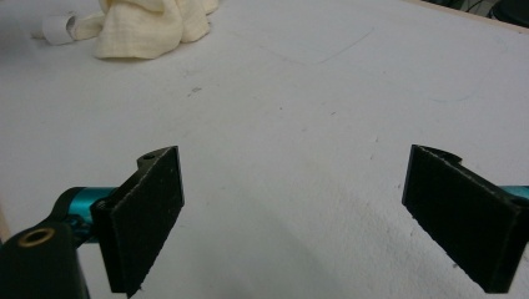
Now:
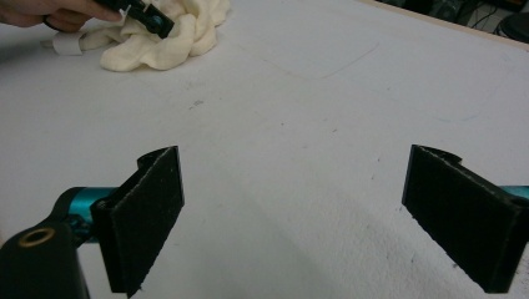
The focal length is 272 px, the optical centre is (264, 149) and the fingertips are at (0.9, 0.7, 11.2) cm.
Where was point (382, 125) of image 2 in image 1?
[379, 107]
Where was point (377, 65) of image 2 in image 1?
[373, 49]
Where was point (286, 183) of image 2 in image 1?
[286, 165]
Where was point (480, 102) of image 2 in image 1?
[475, 84]
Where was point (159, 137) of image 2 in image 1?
[158, 124]
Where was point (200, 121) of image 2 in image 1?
[198, 107]
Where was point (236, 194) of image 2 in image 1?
[237, 178]
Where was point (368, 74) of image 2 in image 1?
[364, 58]
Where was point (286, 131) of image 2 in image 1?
[285, 115]
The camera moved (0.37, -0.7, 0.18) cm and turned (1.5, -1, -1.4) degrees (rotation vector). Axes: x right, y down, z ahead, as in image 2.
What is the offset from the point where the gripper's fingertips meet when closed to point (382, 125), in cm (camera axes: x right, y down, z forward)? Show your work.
In image 1: (379, 107)
Lens distortion: small
Corrected for the turn = (379, 107) rotated by (-1.5, 1, 1.4) degrees = (385, 117)
Shift in y = 117 − 125 = -8 px, too small to triangulate
Estimated depth ≈ 23.1 cm
Right of the camera = (x − centre x) × depth ÷ focal length = (382 − 264) × 23.1 ÷ 272 = 10.0 cm
Down from the camera = (y − centre y) × depth ÷ focal length = (125 − 149) × 23.1 ÷ 272 = -2.0 cm
From the fingertips = (right, down, depth) − fingertips = (10.0, -2.0, 23.1) − (0.9, 0.7, 11.2) = (9.1, -2.7, 11.9) cm
Would closing now pinch that exact spot? no
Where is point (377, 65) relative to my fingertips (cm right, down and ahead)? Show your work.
In image 1: (373, 49)
Lens distortion: small
Corrected for the turn = (373, 49) rotated by (-1.5, 1, 1.4) degrees = (380, 59)
Shift in y = 59 − 65 = -6 px, too small to triangulate
Estimated depth ≈ 29.9 cm
Right of the camera = (x − centre x) × depth ÷ focal length = (377 − 264) × 29.9 ÷ 272 = 12.4 cm
Down from the camera = (y − centre y) × depth ÷ focal length = (65 − 149) × 29.9 ÷ 272 = -9.2 cm
From the fingertips = (right, down, depth) − fingertips = (12.4, -9.2, 29.9) − (0.9, 0.7, 11.2) = (11.5, -9.9, 18.7) cm
Would closing now pinch that exact spot? no
